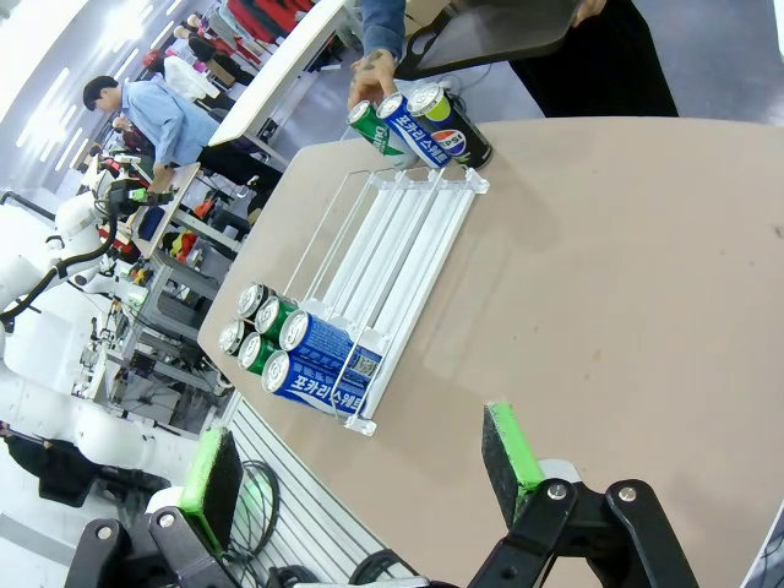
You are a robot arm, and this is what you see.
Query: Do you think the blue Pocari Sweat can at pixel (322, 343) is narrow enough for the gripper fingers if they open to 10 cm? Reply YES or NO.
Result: YES
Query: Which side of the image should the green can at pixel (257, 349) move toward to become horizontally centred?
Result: right
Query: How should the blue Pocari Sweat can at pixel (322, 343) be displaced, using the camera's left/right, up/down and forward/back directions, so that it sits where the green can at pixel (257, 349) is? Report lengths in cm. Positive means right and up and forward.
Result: -9.1, -1.2, 4.0
